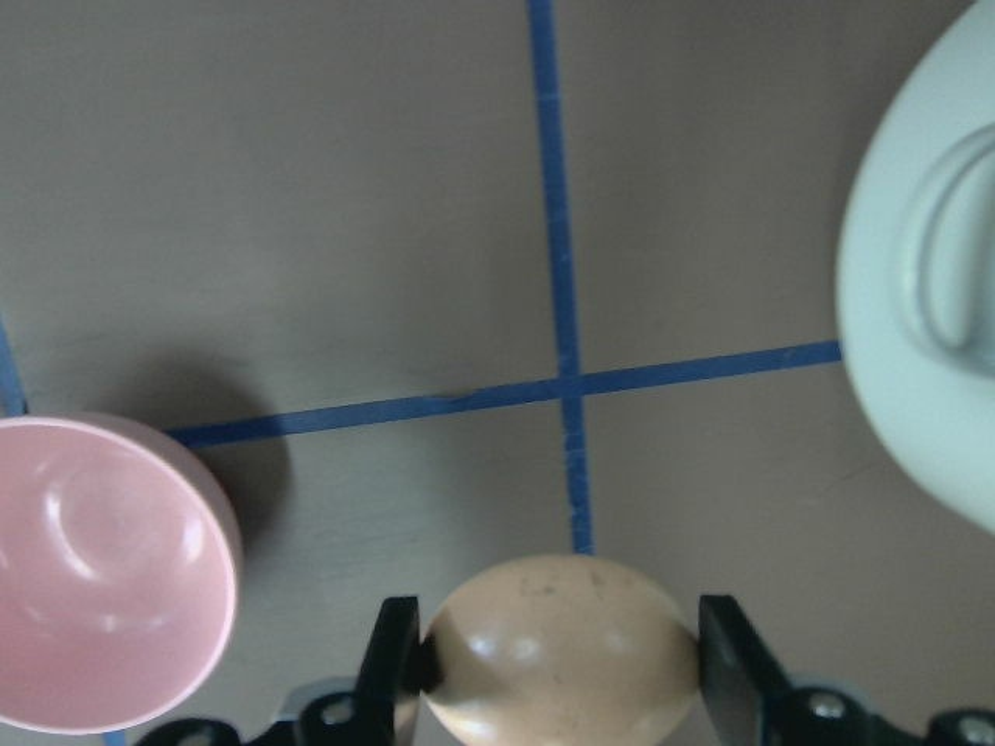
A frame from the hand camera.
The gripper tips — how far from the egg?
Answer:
1.7 cm
